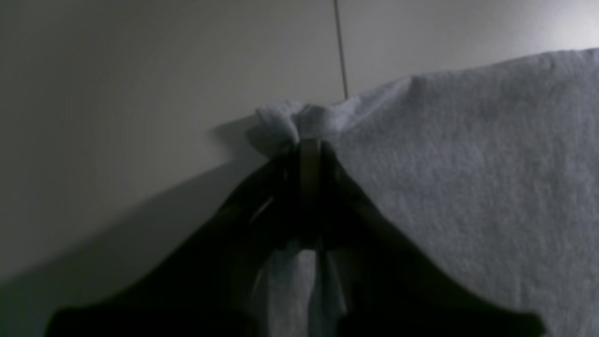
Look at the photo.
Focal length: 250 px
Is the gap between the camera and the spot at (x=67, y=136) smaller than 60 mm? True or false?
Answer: False
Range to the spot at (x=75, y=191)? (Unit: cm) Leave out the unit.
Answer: 11.4
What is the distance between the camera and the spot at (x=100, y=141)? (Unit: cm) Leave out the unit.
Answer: 11.4
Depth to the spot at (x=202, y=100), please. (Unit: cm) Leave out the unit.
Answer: 11.7
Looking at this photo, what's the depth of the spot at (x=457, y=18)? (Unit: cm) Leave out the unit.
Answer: 12.8
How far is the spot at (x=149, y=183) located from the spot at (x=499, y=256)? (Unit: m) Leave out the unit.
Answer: 0.174
